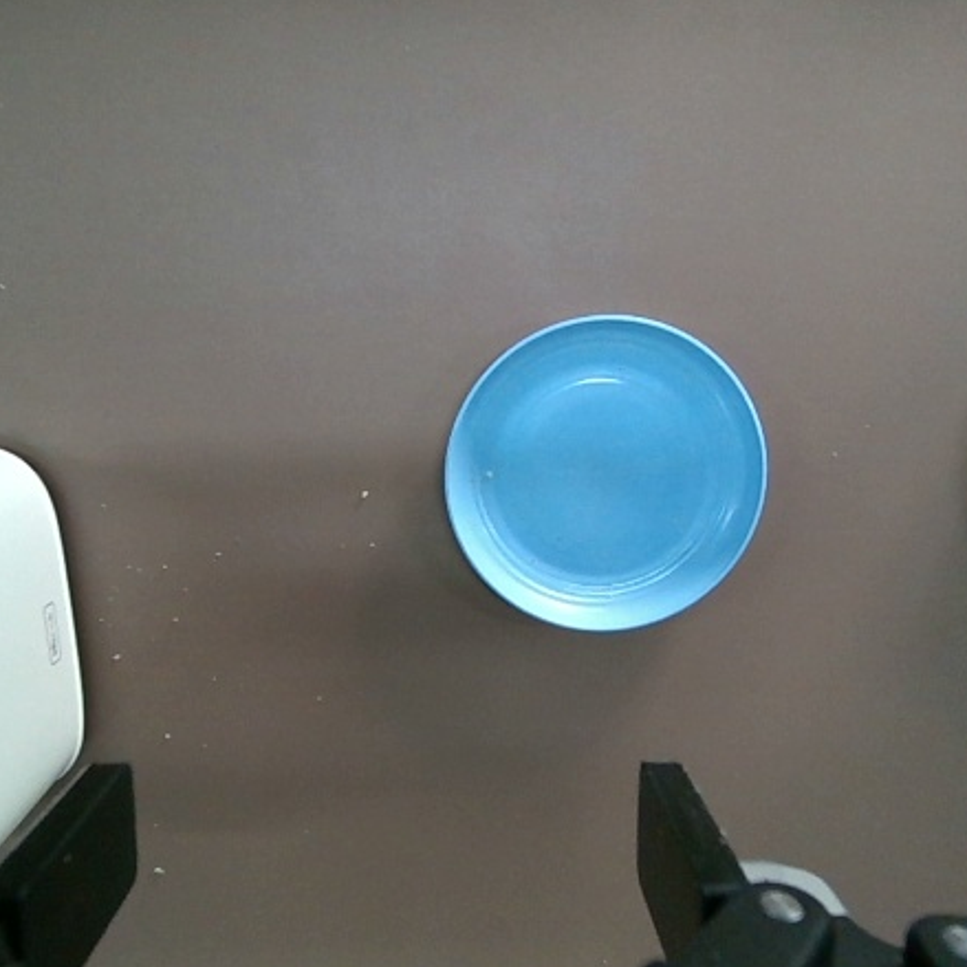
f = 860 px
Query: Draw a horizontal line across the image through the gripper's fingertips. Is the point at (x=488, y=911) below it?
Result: Yes.
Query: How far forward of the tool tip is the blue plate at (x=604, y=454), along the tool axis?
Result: Approx. 0.378 meters.
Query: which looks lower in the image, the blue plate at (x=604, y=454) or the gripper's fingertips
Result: In the image, the gripper's fingertips appear lower than the blue plate at (x=604, y=454).
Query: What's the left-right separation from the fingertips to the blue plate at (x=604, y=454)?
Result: Something like 0.111 meters to the right.
